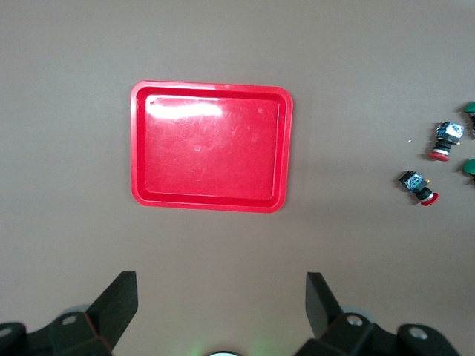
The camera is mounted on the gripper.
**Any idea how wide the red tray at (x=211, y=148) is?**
approx. 33.6 cm

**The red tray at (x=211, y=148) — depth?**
approx. 63.2 cm

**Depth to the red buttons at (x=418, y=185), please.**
approx. 61.4 cm

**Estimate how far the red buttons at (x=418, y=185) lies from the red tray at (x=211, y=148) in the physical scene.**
approx. 45.4 cm

